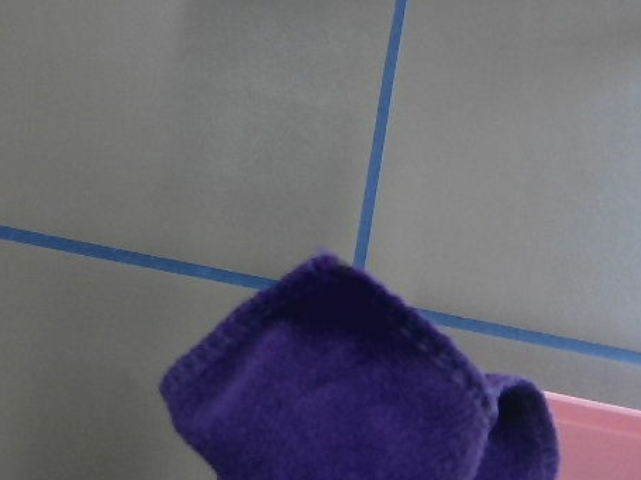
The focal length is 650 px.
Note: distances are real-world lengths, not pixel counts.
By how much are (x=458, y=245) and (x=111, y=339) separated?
288 millimetres

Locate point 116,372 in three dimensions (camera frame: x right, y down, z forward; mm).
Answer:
(-151, 98, 482)

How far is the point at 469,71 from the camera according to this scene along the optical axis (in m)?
0.588

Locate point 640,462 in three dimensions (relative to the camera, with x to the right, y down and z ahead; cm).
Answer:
(25.2, 17.5, 53.3)

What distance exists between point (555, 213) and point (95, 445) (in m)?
0.416

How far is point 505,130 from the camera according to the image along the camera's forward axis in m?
0.582

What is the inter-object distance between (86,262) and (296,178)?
0.179 m

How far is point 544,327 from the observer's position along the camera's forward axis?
550 millimetres

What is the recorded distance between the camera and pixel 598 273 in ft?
1.865

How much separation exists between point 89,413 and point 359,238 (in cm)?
24.5

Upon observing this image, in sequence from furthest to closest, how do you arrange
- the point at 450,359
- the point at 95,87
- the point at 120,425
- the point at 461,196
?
the point at 461,196 > the point at 95,87 > the point at 120,425 > the point at 450,359

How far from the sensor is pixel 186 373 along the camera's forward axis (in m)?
0.179

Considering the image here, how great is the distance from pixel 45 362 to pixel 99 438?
2.66 inches

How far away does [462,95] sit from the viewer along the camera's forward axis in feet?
1.909

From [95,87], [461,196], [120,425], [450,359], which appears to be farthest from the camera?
[461,196]

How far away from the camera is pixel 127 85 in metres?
0.529

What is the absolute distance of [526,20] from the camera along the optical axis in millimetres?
610

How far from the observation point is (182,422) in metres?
0.179

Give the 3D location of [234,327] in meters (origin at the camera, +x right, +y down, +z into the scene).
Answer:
(-0.023, 0.024, 0.178)

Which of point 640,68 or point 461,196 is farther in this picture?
point 640,68

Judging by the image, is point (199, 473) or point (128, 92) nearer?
point (199, 473)

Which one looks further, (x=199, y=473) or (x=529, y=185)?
(x=529, y=185)

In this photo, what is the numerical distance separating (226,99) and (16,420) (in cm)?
29.3
